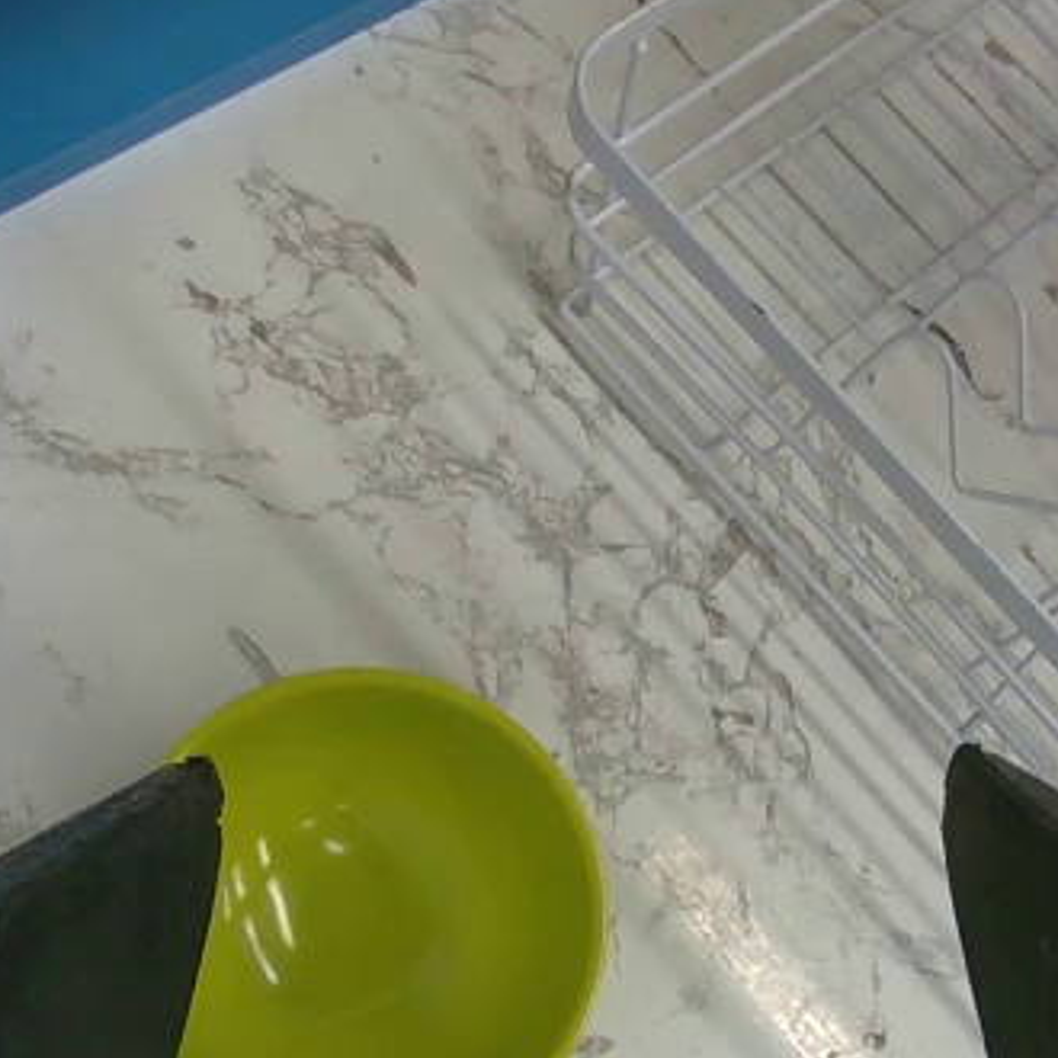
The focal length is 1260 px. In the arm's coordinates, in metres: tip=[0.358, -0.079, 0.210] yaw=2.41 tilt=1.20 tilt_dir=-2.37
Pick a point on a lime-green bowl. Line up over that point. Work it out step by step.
Lime-green bowl: at (399, 976)
Where the gripper would land: (450, 923)
Offset right in the image ≈ -0.012 m
Offset up in the image ≈ -0.014 m
Image right, in the arm's axes = (cos(yaw), sin(yaw)) = (cos(2.41), sin(2.41)) = (-0.744, 0.668)
Image up, in the arm's axes = (-sin(yaw), cos(yaw)) = (-0.668, -0.744)
Move = offset right * image right + offset up * image up = -0.012 * (-0.744, 0.668) + (-0.014) * (-0.668, -0.744) = (0.018, 0.002) m
Target = tip + move = (0.358, -0.079) + (0.018, 0.002) = (0.376, -0.077) m
Distance to move = sqrt(0.018^2 + 0.002^2) = 0.018 m
Lined up before the move (within 0.02 m)? 0.018 < 0.02, so yes
